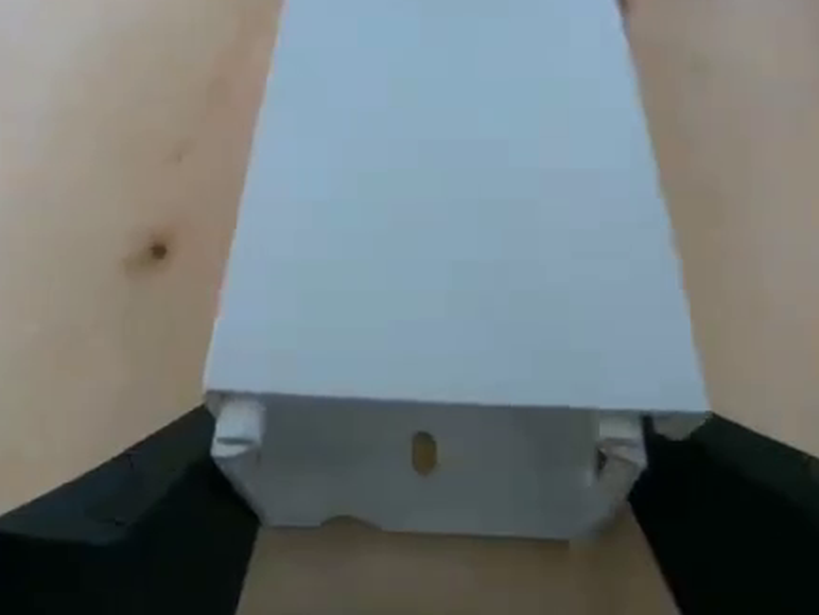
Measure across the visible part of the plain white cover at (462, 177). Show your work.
Physical size: about 6.3 cm
Endpoints: (250, 170), (656, 184)
Apparent size = sqrt((656 - 250)^2 + (184 - 170)^2) = 406 px
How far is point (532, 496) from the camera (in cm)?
9.4
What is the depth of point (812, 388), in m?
0.131
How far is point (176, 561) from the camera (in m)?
0.068
